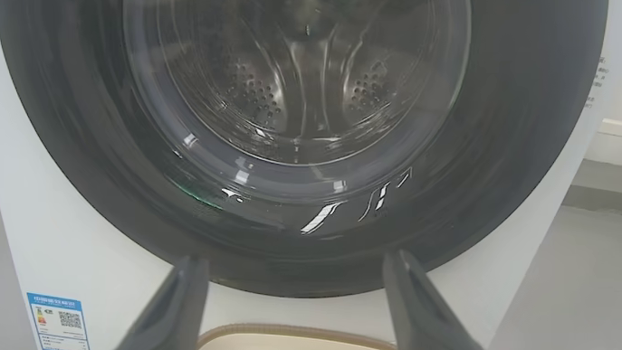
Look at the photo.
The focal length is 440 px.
<question>By what amount is the surface at (121, 255) deeper than the surface at (442, 84)? Answer in a sentence.</question>
<answer>Depth difference is 8.8 centimeters.</answer>
<question>Which one is less deep in the scene, the surface at (283, 106) or the door at (526, 97)? Tell me briefly.</question>
<answer>The door at (526, 97), it seems.</answer>
<question>Find the depth of the surface at (360, 67). Answer in a sentence.</question>
<answer>The camera is 44.2 centimeters from the surface at (360, 67).</answer>
<question>What's the depth of the surface at (276, 171) in this frame? Tell me briefly.</question>
<answer>Around 49.0 centimeters.</answer>
